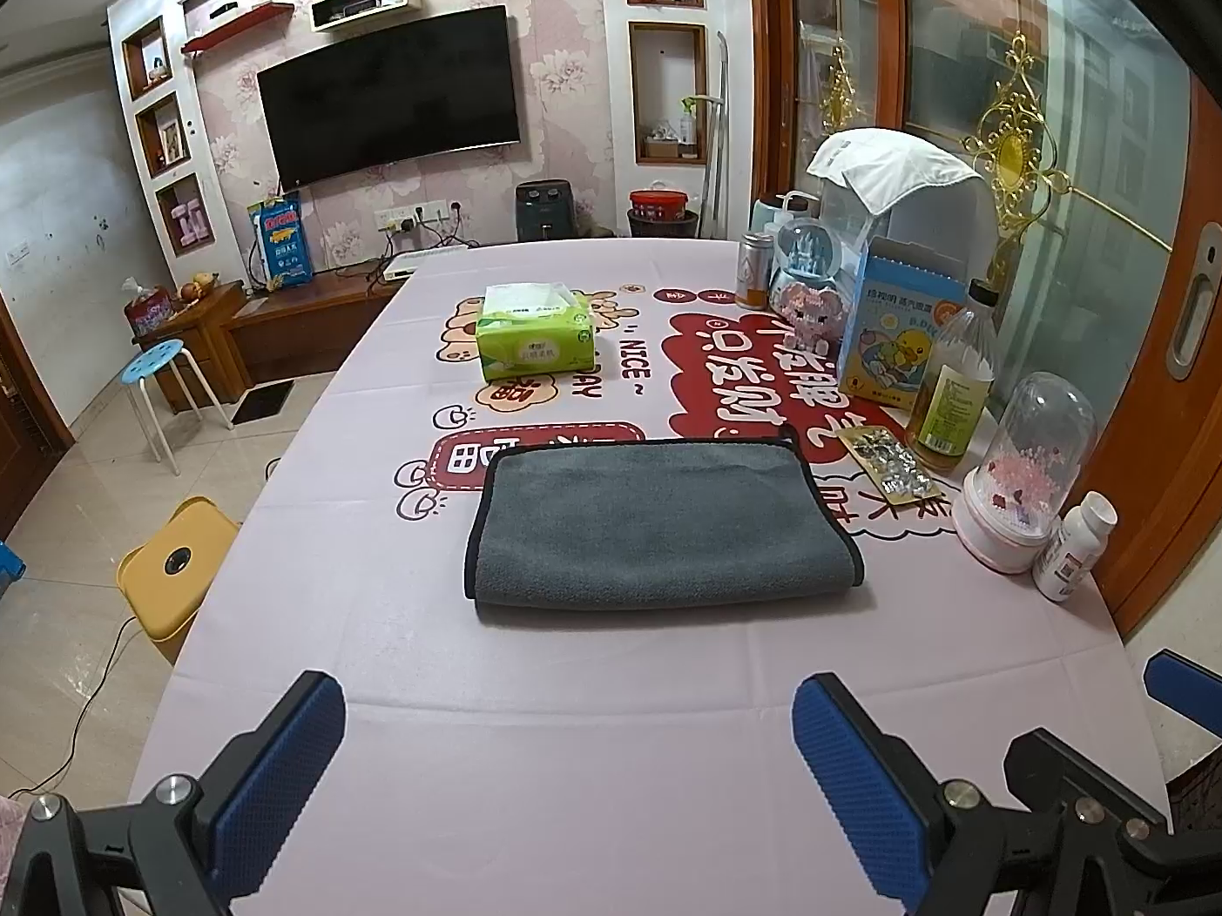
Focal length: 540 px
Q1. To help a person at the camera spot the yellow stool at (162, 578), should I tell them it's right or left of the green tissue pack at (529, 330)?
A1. left

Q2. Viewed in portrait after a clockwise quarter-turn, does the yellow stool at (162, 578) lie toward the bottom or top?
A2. top

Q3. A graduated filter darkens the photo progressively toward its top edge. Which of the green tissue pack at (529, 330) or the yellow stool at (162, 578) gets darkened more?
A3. the green tissue pack

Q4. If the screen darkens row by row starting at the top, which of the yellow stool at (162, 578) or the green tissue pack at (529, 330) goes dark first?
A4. the green tissue pack

